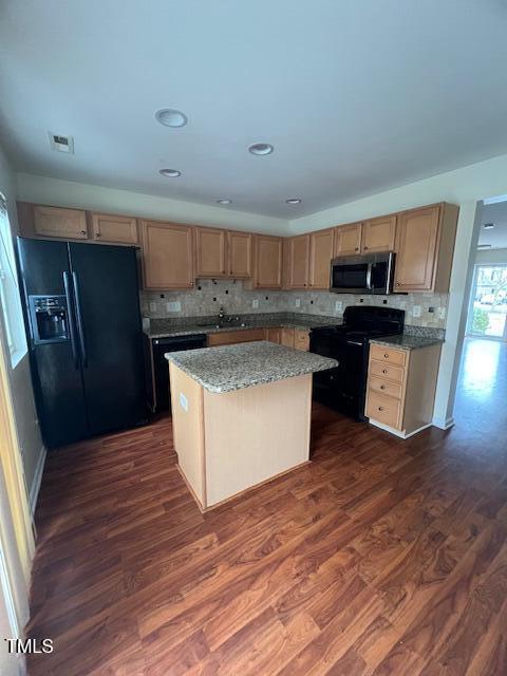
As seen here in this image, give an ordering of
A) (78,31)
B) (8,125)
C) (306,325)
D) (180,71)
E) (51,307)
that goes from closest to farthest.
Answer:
(78,31) < (180,71) < (8,125) < (51,307) < (306,325)

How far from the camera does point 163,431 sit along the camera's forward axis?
2.84 m

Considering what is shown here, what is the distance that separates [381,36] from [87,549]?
2976mm

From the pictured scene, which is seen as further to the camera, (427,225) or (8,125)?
(427,225)

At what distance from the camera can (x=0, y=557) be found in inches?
40.0

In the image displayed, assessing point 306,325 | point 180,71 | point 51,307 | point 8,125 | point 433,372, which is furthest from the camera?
point 306,325

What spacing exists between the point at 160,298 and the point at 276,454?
8.19 feet

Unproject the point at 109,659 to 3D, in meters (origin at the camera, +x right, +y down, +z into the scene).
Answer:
(-0.57, 1.28, 1.08)

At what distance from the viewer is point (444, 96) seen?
1.59 meters

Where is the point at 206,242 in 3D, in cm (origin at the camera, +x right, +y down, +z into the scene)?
(-61, -124, 355)

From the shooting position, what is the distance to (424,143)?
2.10m

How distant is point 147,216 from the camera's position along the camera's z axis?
133 inches

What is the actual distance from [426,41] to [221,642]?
2784 mm

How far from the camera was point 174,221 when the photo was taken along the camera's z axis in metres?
3.56

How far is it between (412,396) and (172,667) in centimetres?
256

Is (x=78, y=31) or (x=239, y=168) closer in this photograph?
(x=78, y=31)

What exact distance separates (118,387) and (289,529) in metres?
2.01

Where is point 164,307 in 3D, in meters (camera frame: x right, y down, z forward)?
(-1.19, -0.40, 3.64)

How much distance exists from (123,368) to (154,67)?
2.30 metres

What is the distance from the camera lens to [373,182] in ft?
9.56

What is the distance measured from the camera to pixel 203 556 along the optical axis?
1519 millimetres

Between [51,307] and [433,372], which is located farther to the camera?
[433,372]

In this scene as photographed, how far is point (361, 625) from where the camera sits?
3.94 feet
